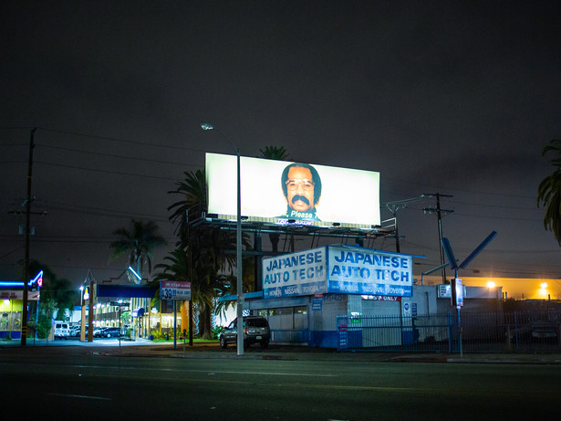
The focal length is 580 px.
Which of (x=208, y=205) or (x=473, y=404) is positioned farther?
(x=208, y=205)

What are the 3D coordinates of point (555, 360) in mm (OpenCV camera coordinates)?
(10091, 5504, 20957)

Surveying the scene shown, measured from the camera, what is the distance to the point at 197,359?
2876 centimetres

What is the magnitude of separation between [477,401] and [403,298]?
29640 millimetres

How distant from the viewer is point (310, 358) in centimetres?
2740

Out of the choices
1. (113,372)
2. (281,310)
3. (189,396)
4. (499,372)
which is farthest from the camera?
(281,310)

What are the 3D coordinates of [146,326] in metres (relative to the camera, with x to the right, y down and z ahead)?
(-15.93, 13.80, 70.00)

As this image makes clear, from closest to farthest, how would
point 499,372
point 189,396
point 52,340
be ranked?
point 189,396 < point 499,372 < point 52,340

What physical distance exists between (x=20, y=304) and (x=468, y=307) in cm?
5448

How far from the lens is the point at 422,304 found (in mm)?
40895

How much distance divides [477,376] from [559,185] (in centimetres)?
2551

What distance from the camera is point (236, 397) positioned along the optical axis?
11.4m

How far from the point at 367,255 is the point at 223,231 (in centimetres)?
2165

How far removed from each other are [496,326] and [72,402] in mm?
21468

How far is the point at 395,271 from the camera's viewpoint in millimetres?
37885

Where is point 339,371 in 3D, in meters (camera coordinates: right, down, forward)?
(1.84, 4.98, 17.97)

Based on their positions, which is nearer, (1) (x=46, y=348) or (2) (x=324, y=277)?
(2) (x=324, y=277)

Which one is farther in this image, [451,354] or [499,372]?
[451,354]

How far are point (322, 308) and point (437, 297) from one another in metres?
10.6

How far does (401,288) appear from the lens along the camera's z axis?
3814cm

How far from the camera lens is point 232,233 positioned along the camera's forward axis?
5600 cm

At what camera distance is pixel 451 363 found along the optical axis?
22.4 m

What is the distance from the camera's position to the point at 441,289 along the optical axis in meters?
40.9
